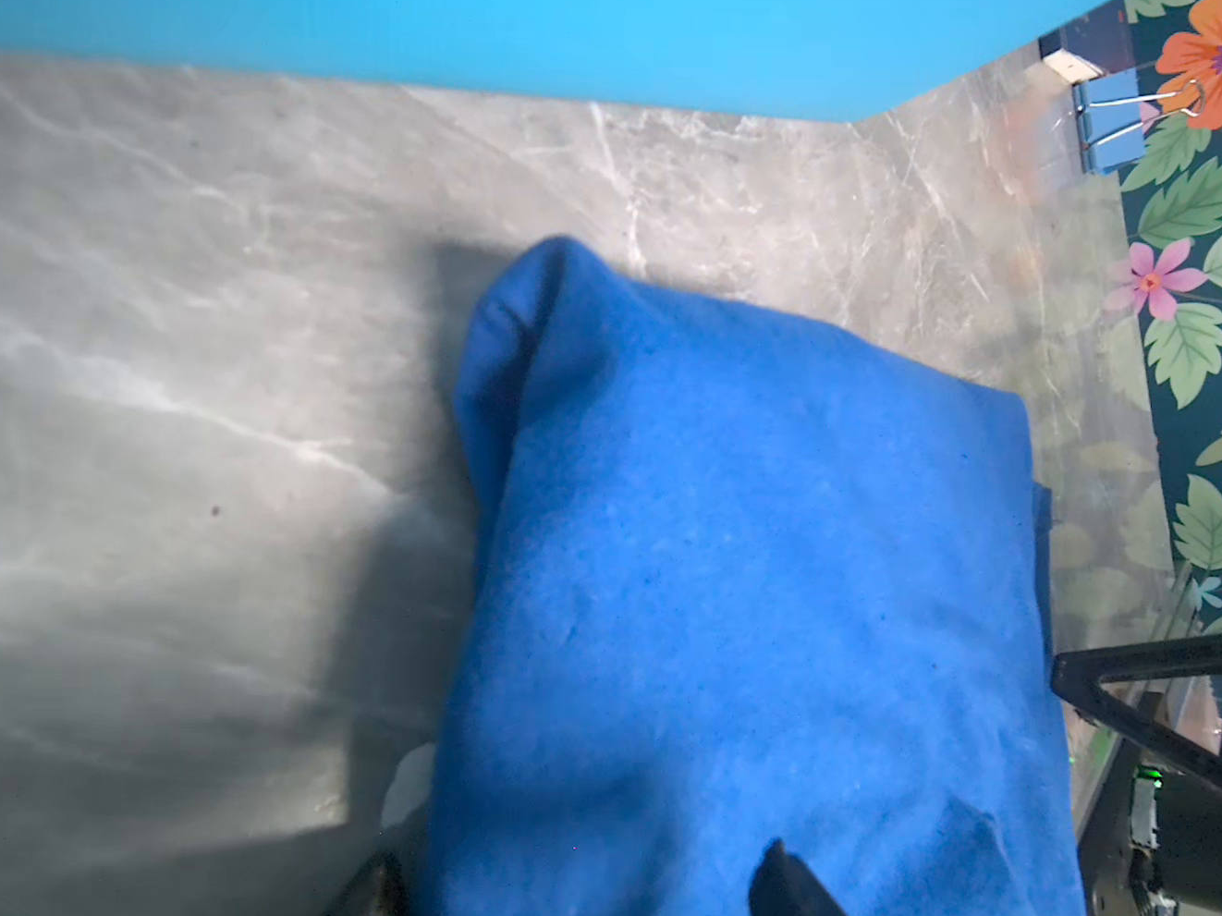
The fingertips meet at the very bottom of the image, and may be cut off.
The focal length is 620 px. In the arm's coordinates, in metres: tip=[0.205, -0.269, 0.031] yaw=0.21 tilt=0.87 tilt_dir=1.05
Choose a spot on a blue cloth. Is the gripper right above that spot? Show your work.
Blue cloth: at (756, 651)
Spot straight below the gripper: (579, 892)
Offset right in the image ≈ 0.043 m
Offset up in the image ≈ 0.033 m
Image right, in the arm's axes = (cos(yaw), sin(yaw)) = (cos(0.21), sin(0.21)) = (0.978, 0.208)
Image up, in the arm's axes = (-sin(yaw), cos(yaw)) = (-0.208, 0.978)
Move = offset right * image right + offset up * image up = 0.043 * (0.978, 0.208) + 0.033 * (-0.208, 0.978) = (0.035, 0.041) m
New position = tip + move = (0.205, -0.269) + (0.035, 0.041) = (0.240, -0.228) m
Length of the move = sqrt(0.035^2 + 0.041^2) = 0.054 m
Lined up (within 0.02 m)? 0.054 >= 0.02, so no
